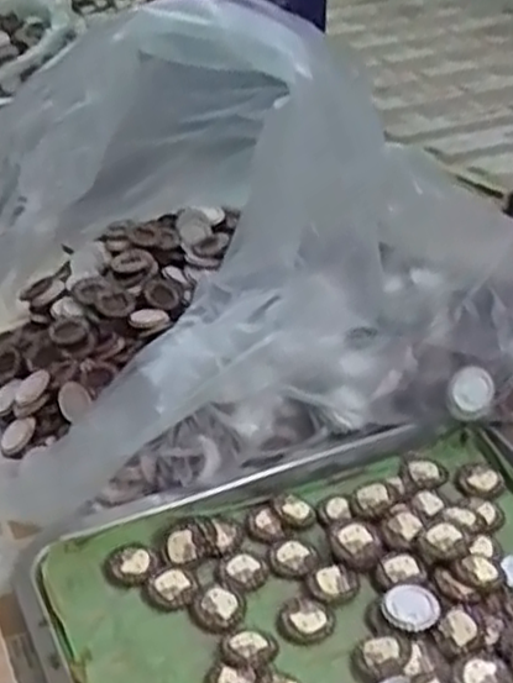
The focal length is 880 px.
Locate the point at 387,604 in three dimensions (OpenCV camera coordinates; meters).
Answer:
(0.067, 0.135, 0.445)

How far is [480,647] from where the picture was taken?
42.3 cm

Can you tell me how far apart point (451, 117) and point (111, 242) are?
1.992 ft

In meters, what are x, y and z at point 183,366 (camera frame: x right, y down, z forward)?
(-0.038, 0.013, 0.454)

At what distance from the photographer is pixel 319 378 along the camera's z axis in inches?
20.89

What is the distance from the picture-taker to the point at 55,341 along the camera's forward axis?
0.594m

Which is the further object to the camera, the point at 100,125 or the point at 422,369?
the point at 422,369

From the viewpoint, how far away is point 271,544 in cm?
48.9

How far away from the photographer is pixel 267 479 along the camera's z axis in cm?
51.9

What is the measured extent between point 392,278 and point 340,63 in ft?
0.514

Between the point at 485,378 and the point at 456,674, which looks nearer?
the point at 456,674

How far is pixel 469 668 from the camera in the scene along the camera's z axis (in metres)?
0.413

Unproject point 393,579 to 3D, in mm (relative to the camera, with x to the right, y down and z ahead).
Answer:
(73, 126, 462)

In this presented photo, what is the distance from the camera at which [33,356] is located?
604 mm

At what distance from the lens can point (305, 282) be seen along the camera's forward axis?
1.750 ft

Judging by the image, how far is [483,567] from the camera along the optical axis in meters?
0.462

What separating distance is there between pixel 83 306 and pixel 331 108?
24.2cm

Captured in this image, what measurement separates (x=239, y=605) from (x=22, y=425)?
0.198 meters

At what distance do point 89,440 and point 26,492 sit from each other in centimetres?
5.9

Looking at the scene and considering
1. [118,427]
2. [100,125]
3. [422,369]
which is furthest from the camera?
[422,369]

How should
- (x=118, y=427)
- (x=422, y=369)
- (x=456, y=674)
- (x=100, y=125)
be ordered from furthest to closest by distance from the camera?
(x=422, y=369), (x=100, y=125), (x=118, y=427), (x=456, y=674)

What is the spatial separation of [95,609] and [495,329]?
11.51 inches
